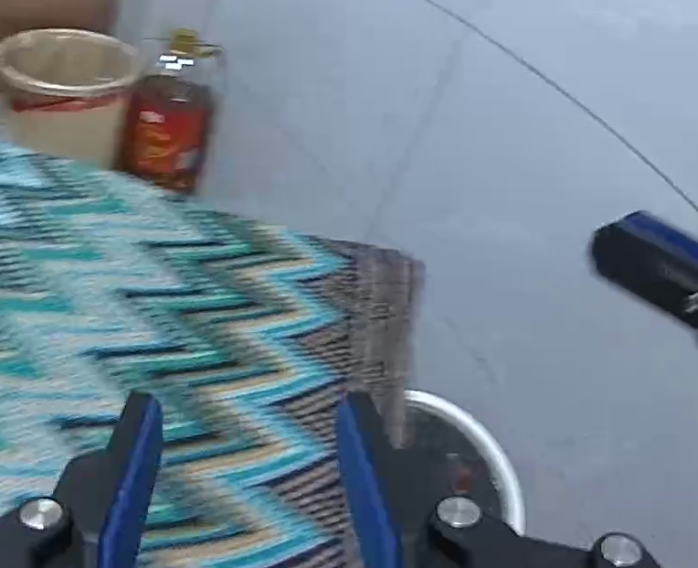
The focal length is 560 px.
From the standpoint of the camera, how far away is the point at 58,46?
0.903 m

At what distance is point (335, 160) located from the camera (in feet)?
2.601

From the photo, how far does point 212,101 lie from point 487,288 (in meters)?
0.679

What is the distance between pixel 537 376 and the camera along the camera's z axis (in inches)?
23.12

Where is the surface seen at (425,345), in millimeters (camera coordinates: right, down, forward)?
(99, 78, 715)

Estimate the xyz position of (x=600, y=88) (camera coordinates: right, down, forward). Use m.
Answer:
(0.246, -0.179, 0.474)

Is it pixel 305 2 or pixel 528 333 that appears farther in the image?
pixel 305 2

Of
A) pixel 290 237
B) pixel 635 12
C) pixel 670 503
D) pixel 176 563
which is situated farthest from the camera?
pixel 670 503

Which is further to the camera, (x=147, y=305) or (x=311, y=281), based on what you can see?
(x=311, y=281)

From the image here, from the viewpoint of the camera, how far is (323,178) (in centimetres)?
82.0

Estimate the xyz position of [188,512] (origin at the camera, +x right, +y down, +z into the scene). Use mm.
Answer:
(-65, 99, 220)

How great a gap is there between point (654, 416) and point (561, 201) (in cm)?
23.2

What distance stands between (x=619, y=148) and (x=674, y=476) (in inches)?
12.51

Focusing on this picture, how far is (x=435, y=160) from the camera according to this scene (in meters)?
0.652

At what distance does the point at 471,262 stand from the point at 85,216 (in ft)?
1.454

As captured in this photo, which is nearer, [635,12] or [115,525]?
[115,525]

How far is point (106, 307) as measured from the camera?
10.89 inches

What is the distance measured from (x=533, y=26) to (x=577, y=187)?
169 millimetres

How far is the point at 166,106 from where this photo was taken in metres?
0.952

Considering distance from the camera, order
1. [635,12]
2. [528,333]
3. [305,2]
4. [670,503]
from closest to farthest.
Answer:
[635,12] < [670,503] < [528,333] < [305,2]

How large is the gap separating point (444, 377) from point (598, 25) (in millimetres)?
445

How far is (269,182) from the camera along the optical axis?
931 millimetres

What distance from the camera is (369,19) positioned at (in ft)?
2.251
